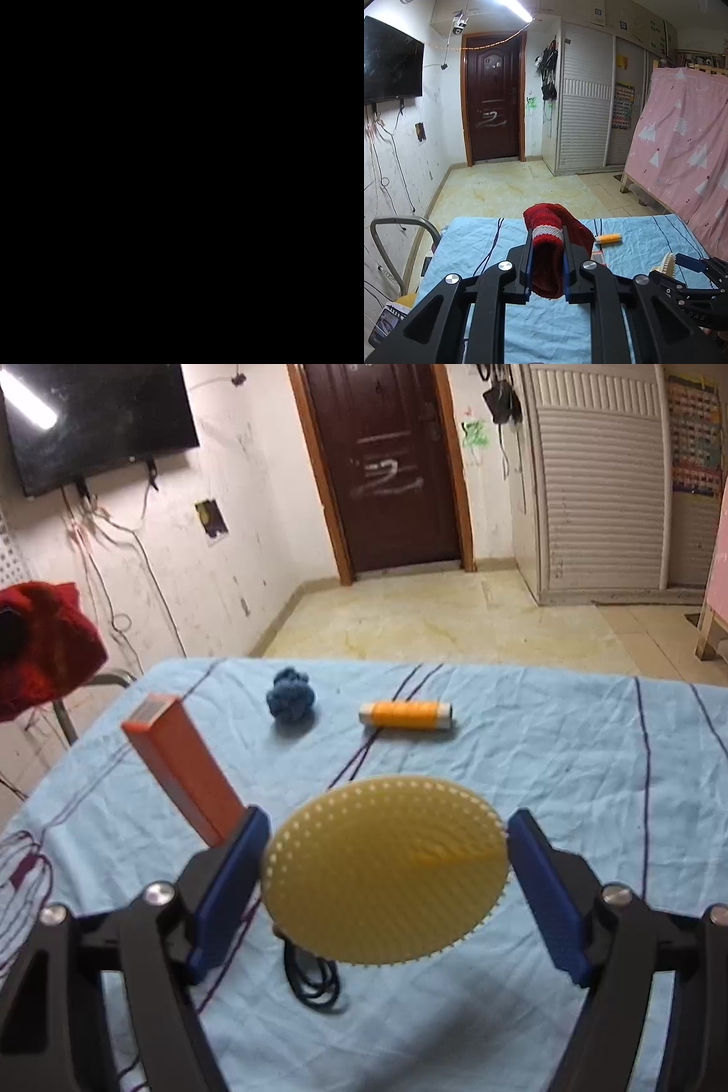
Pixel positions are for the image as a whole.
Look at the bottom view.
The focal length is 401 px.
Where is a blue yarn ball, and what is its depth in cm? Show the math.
Position in the image: (290, 700)
Endpoints: (267, 706), (312, 688)
Size in pixels = √((312 - 267)² + (706 - 688)²) = 48 px
Real size ≈ 3.3 cm
Depth = focal length × real size / size in pixels = 401 × 3.3 / 48 = 27.6 cm
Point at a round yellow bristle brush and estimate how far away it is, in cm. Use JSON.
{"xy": [385, 872], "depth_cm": 10.5}
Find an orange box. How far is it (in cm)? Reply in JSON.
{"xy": [187, 776], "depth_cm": 16.4}
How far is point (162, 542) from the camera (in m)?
1.255
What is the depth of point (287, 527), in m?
2.371
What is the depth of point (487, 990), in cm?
12.5
